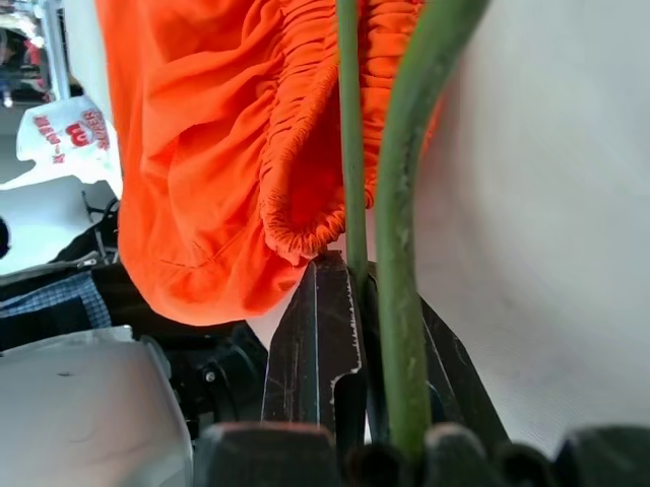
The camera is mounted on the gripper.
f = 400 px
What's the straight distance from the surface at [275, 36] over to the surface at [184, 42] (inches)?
1.9
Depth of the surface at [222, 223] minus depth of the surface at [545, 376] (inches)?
1.1
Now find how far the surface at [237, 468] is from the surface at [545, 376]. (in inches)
3.3
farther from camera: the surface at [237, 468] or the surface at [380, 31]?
surface at [380, 31]
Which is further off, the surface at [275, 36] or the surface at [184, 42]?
surface at [184, 42]
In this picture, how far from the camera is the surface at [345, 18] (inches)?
3.2
